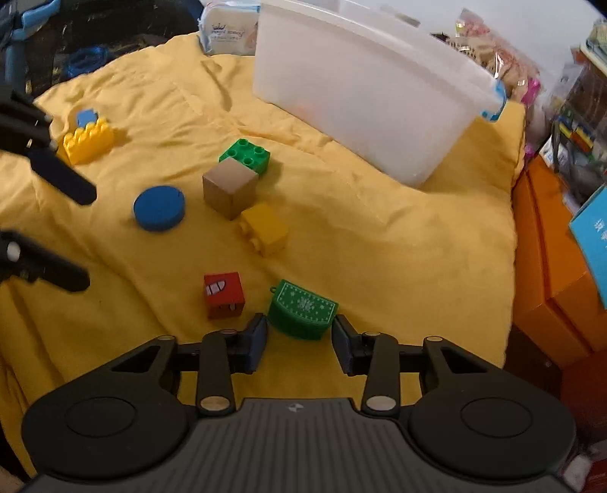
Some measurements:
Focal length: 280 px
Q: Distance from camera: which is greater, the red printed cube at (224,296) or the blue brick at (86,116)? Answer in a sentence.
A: Of the red printed cube at (224,296) and the blue brick at (86,116), the camera is farther from the blue brick.
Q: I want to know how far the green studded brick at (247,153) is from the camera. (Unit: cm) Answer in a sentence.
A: The distance from the camera to the green studded brick at (247,153) is 21.7cm.
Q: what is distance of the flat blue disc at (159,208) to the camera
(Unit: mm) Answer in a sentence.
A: The camera sees the flat blue disc at (159,208) at a depth of 182mm.
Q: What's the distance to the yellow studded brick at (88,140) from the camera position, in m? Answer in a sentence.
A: From the lens, the yellow studded brick at (88,140) is about 0.187m away.
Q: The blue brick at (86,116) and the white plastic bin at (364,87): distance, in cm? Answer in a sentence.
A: The actual distance between the blue brick at (86,116) and the white plastic bin at (364,87) is close to 27.8cm.
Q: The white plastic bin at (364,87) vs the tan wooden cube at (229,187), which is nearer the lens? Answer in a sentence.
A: Between the white plastic bin at (364,87) and the tan wooden cube at (229,187), the lens is nearest to the tan wooden cube.
